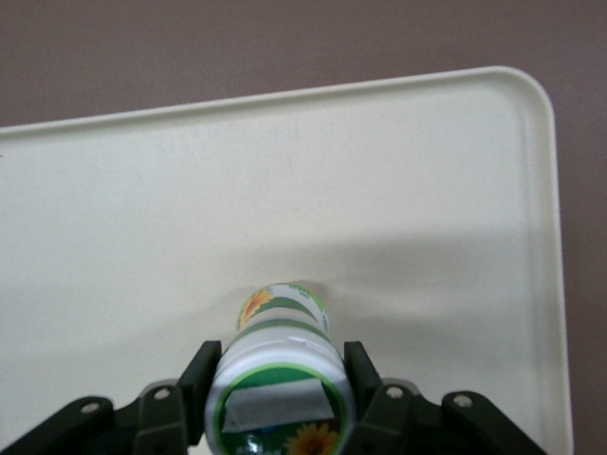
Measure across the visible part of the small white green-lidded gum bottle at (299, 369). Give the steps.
Real span: about 4.3 cm
Endpoints: (217, 369), (344, 369)
Span in pixels = 344 - 217 = 127 px
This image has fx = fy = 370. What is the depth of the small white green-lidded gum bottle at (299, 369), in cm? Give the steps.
Distance = focal length * real span / span in pixels = 370 * 4.3 / 127 = 12.5 cm
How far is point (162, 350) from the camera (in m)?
0.233
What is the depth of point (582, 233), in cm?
23.0
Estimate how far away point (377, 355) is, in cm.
23.4
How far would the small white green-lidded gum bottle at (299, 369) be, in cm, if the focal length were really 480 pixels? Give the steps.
Distance = focal length * real span / span in pixels = 480 * 4.3 / 127 = 16.3 cm
